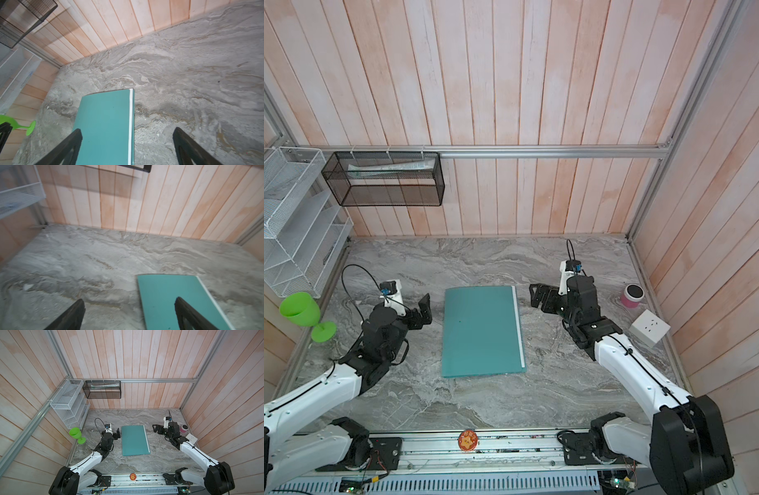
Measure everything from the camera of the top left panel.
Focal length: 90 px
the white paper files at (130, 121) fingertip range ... 7.5in.
